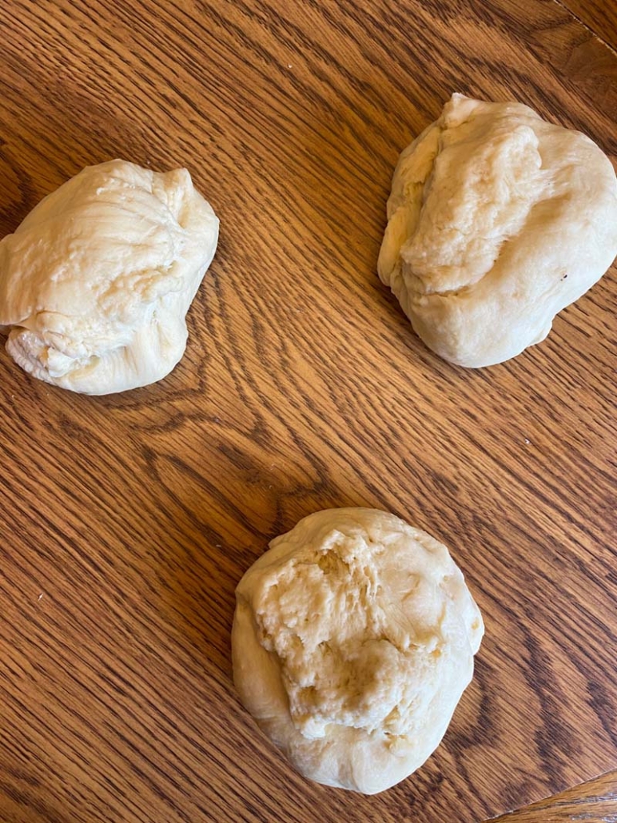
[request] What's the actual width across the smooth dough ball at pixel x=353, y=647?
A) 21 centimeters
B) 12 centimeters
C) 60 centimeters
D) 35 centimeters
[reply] B) 12 centimeters
